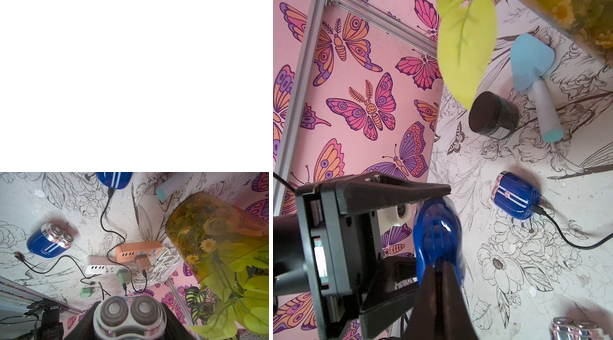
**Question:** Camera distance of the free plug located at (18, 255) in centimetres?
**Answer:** About 20.1 centimeters

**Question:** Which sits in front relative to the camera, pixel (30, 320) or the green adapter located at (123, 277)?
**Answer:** The green adapter located at (123, 277)

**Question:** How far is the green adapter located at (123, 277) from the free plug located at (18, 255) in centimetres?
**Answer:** About 25.8 centimeters

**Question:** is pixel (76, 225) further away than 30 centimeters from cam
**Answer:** Nope

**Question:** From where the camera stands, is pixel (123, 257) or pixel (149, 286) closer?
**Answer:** Pixel (123, 257)

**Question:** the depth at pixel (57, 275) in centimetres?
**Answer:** About 29.8 centimeters

